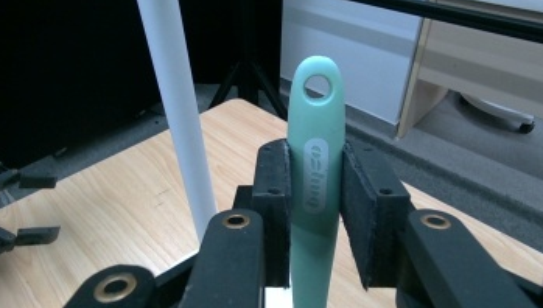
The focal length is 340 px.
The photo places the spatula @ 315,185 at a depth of 10 centimetres.
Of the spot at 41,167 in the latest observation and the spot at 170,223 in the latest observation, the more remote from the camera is the spot at 41,167 in the latest observation.
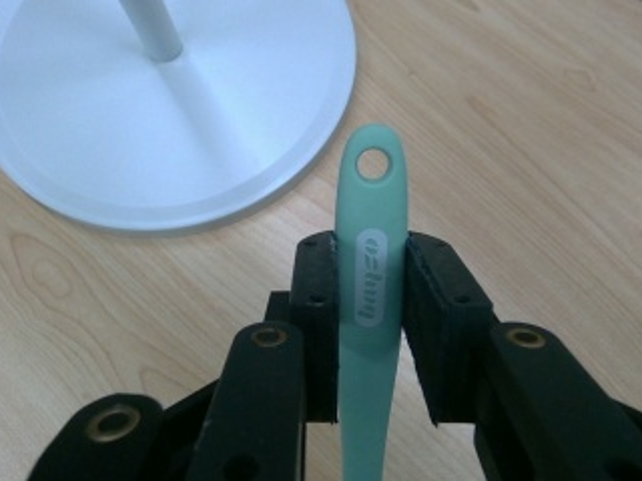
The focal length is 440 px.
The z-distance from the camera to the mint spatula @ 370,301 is 10 centimetres.
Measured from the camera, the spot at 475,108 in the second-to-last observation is 197 centimetres away.
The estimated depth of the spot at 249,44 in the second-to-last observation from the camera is 150 centimetres.
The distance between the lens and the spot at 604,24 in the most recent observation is 26 centimetres.
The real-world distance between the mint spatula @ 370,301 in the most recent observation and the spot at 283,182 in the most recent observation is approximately 13 centimetres.
